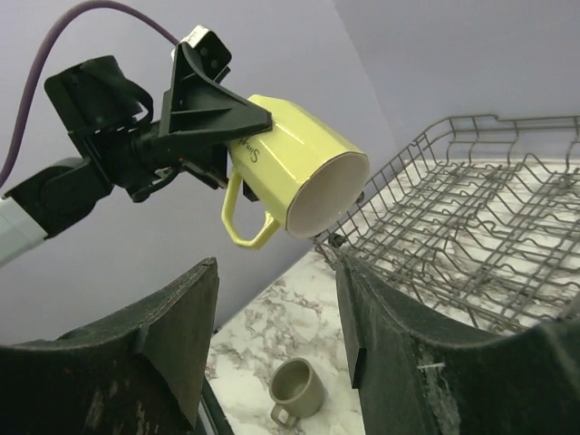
left or right from the fingertips to the yellow mug: right
fingers to the yellow mug forward along the tool axis (cm): 9.3
